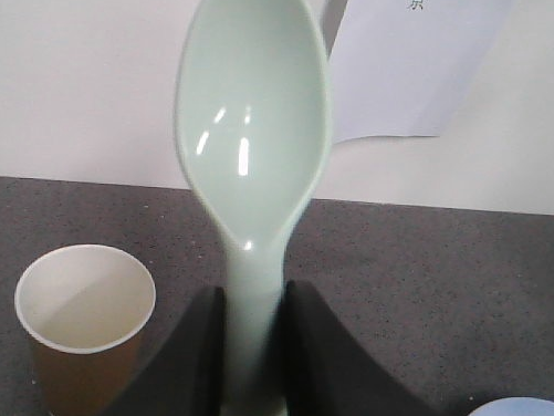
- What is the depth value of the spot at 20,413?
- ~42.1 cm
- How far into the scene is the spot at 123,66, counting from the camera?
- ~53.3 cm
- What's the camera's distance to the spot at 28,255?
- ~52.5 cm
